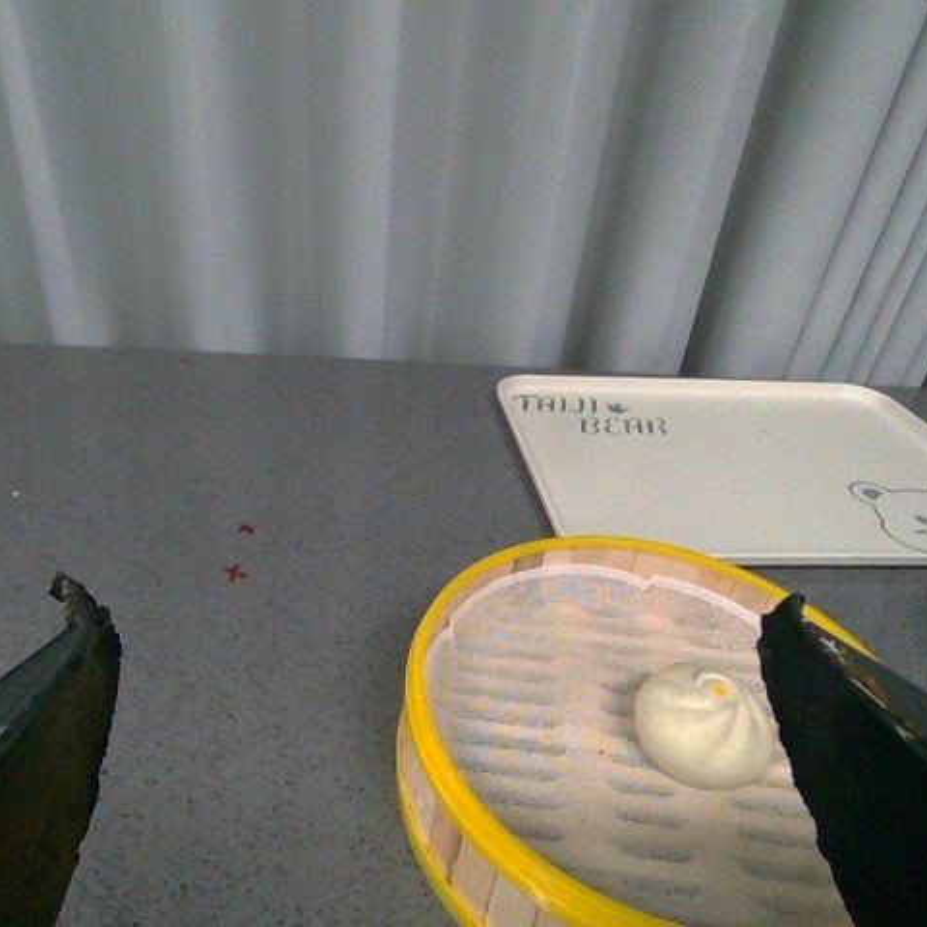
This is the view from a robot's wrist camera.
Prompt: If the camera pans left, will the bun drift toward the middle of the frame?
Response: no

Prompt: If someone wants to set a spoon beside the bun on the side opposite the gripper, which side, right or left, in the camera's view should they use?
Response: right

